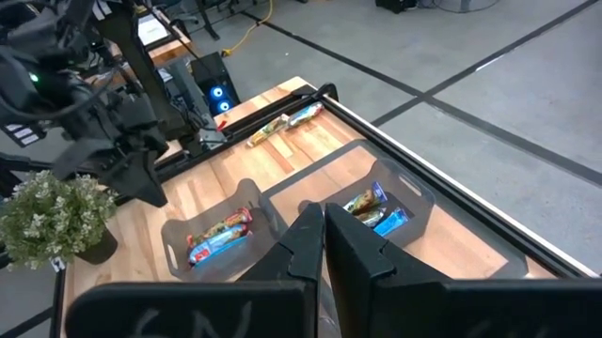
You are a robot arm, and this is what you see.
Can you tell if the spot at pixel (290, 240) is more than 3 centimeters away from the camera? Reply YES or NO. YES
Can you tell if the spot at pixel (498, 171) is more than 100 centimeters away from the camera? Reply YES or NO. YES
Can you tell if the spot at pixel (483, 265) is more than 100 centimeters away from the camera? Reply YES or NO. NO
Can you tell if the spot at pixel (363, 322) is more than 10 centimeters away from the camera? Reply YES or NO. NO
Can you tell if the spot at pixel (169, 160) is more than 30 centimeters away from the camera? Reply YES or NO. YES
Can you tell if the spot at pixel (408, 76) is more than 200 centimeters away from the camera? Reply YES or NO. YES
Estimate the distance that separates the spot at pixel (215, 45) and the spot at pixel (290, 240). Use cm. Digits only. 436.0
